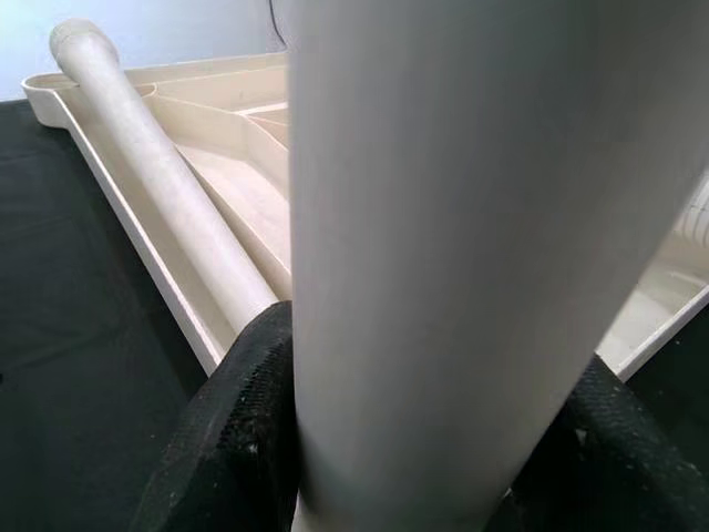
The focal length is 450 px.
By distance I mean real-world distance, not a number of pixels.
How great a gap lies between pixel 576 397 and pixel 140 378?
18.5 cm

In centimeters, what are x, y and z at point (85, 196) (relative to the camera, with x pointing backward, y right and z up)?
(-29.2, -17.6, 4.2)

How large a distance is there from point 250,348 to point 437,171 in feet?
0.14

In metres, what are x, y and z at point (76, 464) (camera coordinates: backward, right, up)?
(-0.163, -0.102, -0.075)

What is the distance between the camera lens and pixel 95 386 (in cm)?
18.9

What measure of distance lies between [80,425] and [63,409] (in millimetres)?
11

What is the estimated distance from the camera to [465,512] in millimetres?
62

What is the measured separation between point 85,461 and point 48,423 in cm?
2.5

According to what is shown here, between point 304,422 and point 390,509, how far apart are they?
0.02 metres

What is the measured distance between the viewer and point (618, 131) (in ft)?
0.13

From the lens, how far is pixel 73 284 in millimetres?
232

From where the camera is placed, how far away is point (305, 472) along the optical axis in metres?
0.07

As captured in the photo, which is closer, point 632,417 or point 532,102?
point 532,102

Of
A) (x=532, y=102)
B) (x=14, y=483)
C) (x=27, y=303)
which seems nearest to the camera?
(x=532, y=102)

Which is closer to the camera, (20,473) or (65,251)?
(20,473)

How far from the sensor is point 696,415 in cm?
19.6

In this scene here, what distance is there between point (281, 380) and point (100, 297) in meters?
0.20

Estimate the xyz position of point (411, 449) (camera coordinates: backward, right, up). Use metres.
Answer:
(-0.055, 0.007, -0.023)

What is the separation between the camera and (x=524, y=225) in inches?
1.78

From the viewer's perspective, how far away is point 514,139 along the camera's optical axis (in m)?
0.04

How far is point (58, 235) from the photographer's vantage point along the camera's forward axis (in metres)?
0.26

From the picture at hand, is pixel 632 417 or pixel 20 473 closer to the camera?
pixel 632 417

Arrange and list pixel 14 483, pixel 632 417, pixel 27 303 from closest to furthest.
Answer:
pixel 632 417 < pixel 14 483 < pixel 27 303
